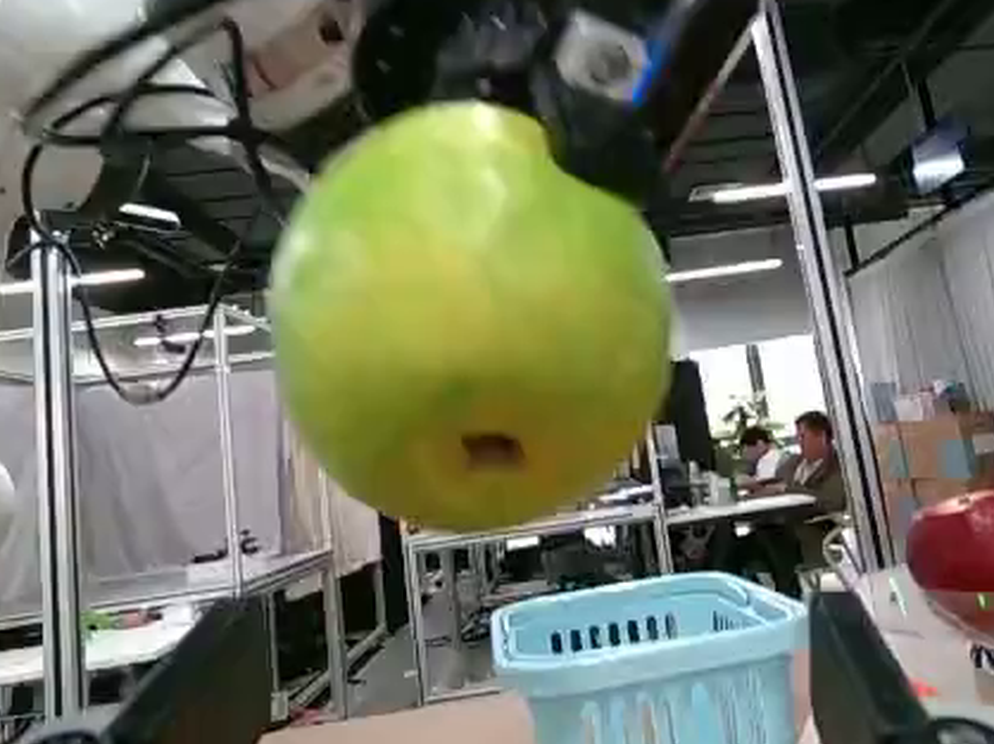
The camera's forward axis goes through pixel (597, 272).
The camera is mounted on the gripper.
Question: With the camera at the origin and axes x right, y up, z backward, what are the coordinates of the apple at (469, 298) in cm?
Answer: (-2.8, -0.6, -20.4)

